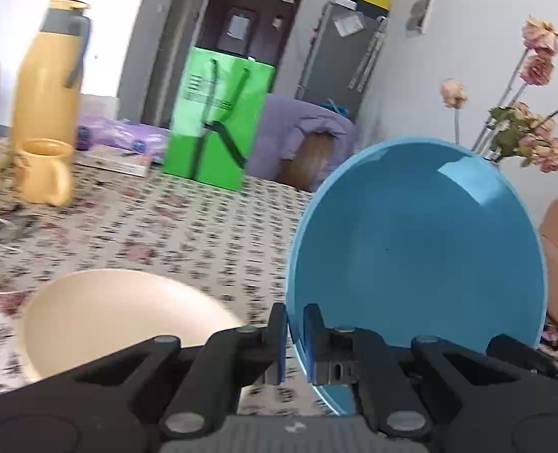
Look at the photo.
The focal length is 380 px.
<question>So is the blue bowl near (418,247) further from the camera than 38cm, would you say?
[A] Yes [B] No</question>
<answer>[B]</answer>
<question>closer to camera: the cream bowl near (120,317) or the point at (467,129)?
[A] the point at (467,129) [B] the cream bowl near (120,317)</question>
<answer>[B]</answer>
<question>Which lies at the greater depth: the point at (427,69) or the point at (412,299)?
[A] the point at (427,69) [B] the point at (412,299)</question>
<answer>[A]</answer>
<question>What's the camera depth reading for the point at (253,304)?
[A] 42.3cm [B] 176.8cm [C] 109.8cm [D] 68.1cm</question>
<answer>[A]</answer>
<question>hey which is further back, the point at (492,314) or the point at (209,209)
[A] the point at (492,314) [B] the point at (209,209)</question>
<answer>[B]</answer>
